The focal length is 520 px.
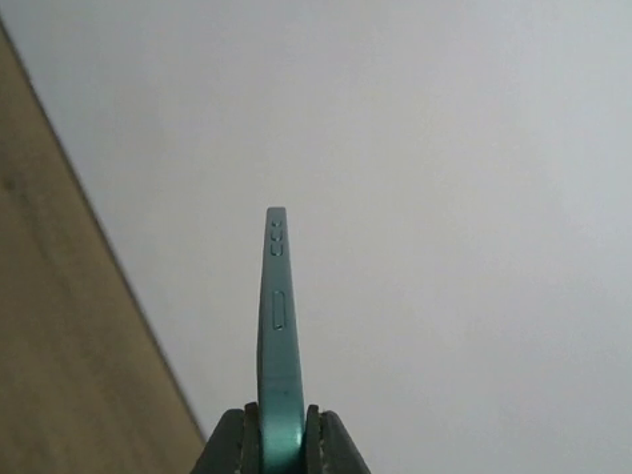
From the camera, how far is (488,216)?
48.3 centimetres

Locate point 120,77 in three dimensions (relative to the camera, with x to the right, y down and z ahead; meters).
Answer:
(-0.195, -0.159, 0.510)

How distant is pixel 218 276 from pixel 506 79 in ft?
1.06

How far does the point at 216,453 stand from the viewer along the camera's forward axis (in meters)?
0.07

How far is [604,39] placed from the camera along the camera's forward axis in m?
0.45

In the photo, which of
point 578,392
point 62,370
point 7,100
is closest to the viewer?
point 62,370

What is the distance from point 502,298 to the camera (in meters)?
0.49

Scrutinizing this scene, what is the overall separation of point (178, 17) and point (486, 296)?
0.39 m

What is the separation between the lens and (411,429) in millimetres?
513

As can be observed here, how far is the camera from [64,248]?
0.42m

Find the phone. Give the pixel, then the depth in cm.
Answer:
(282,336), 10.5 cm

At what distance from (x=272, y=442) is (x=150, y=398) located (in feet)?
1.33

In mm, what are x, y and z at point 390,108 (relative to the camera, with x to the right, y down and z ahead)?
(67, -117, 483)

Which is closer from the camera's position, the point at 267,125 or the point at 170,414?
the point at 170,414

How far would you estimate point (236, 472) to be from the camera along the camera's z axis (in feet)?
0.22

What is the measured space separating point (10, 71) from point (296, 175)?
0.925 feet

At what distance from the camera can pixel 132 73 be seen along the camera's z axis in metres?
0.51

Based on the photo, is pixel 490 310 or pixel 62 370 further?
pixel 490 310
